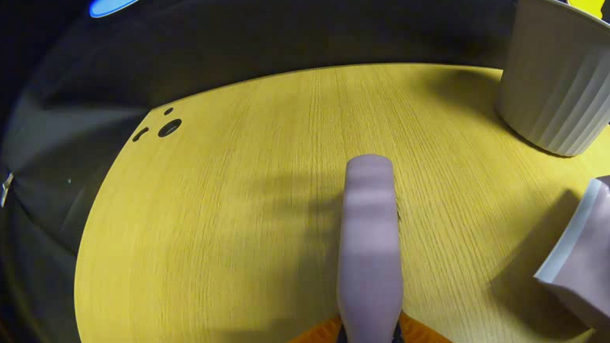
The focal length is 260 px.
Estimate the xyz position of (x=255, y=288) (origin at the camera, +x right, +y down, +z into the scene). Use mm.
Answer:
(-52, 120, 210)

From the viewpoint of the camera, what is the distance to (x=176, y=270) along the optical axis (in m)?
0.241

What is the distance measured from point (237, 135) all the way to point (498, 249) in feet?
1.240

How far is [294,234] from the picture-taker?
0.788 feet

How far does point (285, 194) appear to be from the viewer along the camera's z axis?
10.88 inches

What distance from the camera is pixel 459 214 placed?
210mm

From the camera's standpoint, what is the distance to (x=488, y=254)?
173 millimetres

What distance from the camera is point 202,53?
42.2 cm

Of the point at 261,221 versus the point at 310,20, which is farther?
the point at 310,20

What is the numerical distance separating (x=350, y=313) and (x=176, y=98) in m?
0.617

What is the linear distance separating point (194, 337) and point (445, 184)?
1.073ft

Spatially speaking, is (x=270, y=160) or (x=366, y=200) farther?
(x=270, y=160)

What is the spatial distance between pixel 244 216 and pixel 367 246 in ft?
0.579

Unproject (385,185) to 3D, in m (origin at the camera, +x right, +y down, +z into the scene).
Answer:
(0.051, 0.010, 0.154)

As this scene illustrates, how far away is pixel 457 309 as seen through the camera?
0.492 ft

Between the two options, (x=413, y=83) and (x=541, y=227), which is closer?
(x=541, y=227)

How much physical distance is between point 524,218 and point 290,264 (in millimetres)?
251

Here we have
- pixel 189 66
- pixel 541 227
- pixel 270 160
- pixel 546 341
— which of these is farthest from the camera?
pixel 189 66

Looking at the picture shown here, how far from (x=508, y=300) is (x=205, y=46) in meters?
0.617

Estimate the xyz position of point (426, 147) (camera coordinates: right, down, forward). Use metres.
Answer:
(0.145, -0.037, 0.280)

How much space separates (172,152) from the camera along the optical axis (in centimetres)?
39.1

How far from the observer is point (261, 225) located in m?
0.256

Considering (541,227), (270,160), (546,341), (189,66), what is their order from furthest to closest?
(189,66) > (270,160) > (541,227) > (546,341)
